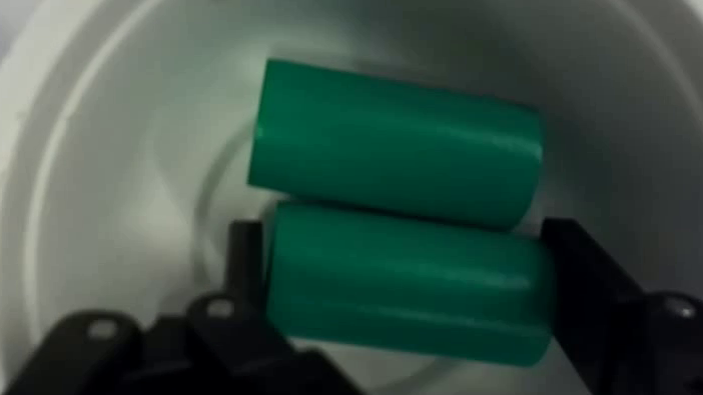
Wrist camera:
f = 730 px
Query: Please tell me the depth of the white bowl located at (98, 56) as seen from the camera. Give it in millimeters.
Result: about 129 millimeters
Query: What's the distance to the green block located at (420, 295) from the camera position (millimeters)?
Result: about 156 millimeters
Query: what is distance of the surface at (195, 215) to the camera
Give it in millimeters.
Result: about 177 millimeters
